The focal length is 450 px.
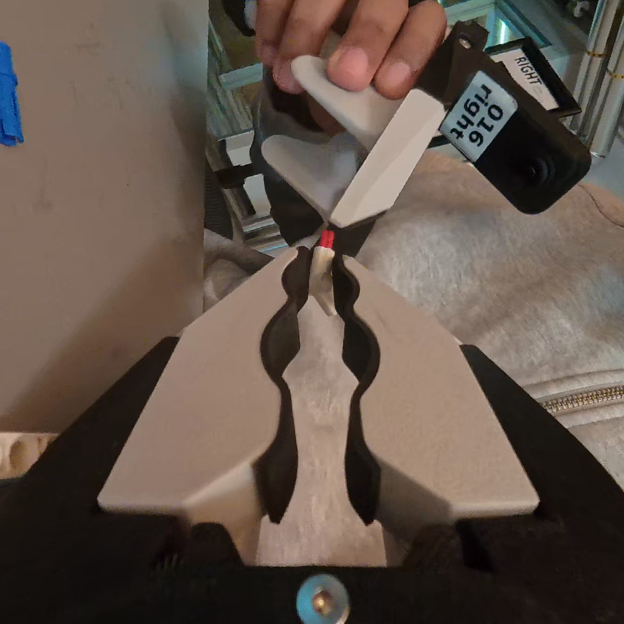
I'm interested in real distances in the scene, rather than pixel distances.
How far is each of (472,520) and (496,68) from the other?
9.76 inches

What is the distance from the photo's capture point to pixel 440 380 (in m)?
0.085

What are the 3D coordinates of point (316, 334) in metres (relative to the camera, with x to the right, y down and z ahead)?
(0.004, 0.011, 0.245)

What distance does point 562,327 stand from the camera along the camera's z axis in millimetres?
253

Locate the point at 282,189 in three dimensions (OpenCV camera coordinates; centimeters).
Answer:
(-1.9, -8.6, 31.0)

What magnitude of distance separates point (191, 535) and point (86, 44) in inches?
6.48

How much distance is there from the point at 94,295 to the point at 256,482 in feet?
0.266

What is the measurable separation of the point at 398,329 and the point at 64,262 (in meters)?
0.085

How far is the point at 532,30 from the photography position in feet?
10.086

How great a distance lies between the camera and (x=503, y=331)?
252mm

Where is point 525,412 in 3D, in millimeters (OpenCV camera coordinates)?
(38, 18, 78)

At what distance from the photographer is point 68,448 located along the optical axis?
0.074m

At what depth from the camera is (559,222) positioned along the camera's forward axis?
31.5 cm

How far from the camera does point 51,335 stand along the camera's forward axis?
105 millimetres

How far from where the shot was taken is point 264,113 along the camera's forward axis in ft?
0.839

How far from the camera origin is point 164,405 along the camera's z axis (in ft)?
0.267
